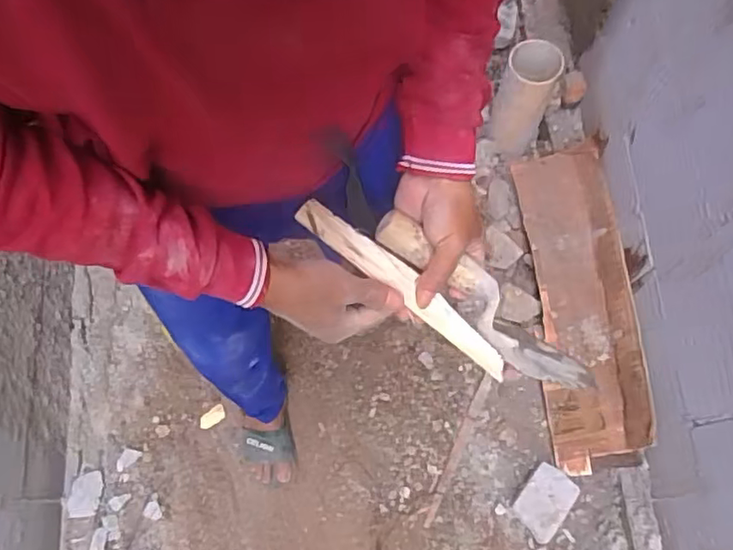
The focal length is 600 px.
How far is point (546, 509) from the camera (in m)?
1.259
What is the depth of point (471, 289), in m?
0.560
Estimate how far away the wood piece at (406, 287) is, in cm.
55.6
